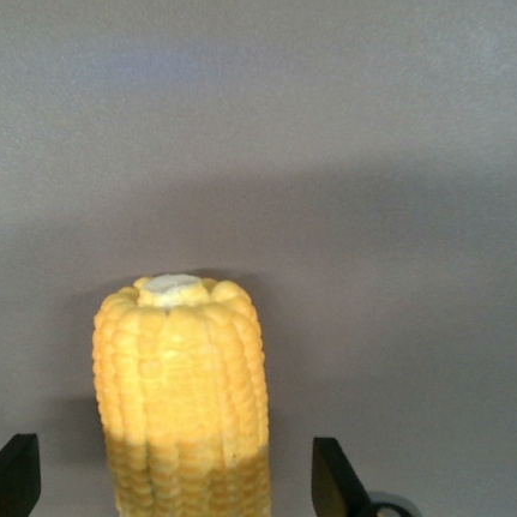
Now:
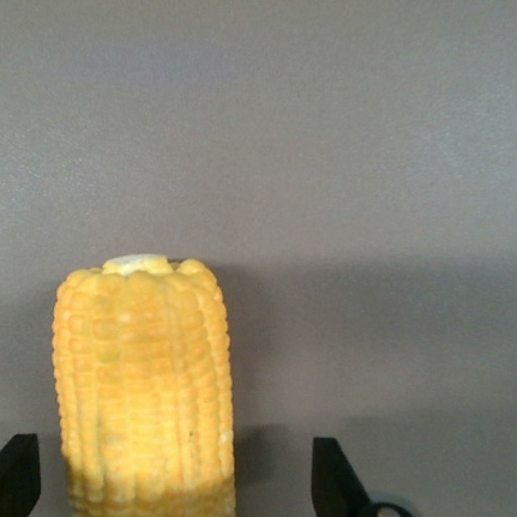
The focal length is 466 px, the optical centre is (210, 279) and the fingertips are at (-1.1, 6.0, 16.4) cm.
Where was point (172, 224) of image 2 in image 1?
[200, 235]
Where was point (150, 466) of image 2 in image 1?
[196, 486]
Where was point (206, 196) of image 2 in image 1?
[233, 204]
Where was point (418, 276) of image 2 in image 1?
[430, 285]
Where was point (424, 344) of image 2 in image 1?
[438, 345]
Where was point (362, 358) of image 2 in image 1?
[381, 357]
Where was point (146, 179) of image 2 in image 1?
[170, 187]
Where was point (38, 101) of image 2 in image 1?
[55, 107]
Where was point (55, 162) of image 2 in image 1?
[76, 172]
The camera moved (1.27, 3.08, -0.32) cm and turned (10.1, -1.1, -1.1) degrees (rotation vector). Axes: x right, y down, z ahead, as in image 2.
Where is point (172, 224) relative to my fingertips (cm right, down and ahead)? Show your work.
Same point in image 1: (200, 235)
Lens distortion: small
Corrected for the turn = (200, 235) rotated by (-10.1, 1.1, 1.1) degrees = (209, 317)
Parallax in y = 317 - 224 = 93 px
Pixels from centre = 317 - 279 = 38 px
Depth = (focal length * move down - pixels from centre * move ahead) / parallax = (466 * 3.08 - 38 * (-0.32)) / 93 = (1435.28 - (-12.16)) / 93 = 1447.44 / 93 = 15.6 cm
Right of the camera = (x - centre x) * depth / focal length = (172 - 210) * 15.6 / 466 = -1.3 cm
Down from the camera = (y - centre y) * depth / focal length = (224 - 279) * 15.6 / 466 = -1.8 cm
From the fingertips = (right, down, depth) - fingertips = (-1.3, -1.8, 15.6) - (-1.1, 6.0, 16.4) = (-0.2, -7.8, -0.8) cm
Would the fingertips close on that exact spot? no
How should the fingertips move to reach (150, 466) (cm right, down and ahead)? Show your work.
Same point in image 1: (196, 486)
Lens distortion: small
Corrected for the turn = (196, 486) rotated by (-10.1, 1.1, 1.1) degrees = (199, 594)
Parallax in y = 594 - 466 = 128 px
Pixels from centre = 594 - 279 = 315 px
Depth = (focal length * move down - pixels from centre * move ahead) / parallax = (466 * 3.08 - 315 * (-0.32)) / 128 = (1435.28 - (-100.8)) / 128 = 1536.08 / 128 = 12.0 cm
Right of the camera = (x - centre x) * depth / focal length = (150 - 210) * 12.0 / 466 = -1.5 cm
Down from the camera = (y - centre y) * depth / focal length = (466 - 279) * 12.0 / 466 = 4.8 cm
From the fingertips = (right, down, depth) - fingertips = (-1.5, 4.8, 12.0) - (-1.1, 6.0, 16.4) = (-0.4, -1.2, -4.4) cm
Would the fingertips close on that exact spot? maybe
